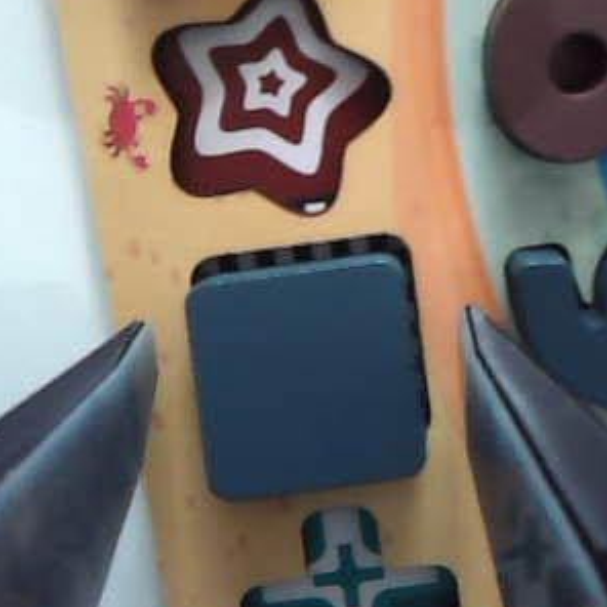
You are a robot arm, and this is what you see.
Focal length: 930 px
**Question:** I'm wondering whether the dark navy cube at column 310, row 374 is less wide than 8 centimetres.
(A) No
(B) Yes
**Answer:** (B)

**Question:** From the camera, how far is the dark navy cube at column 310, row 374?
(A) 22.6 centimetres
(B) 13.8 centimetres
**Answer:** (B)

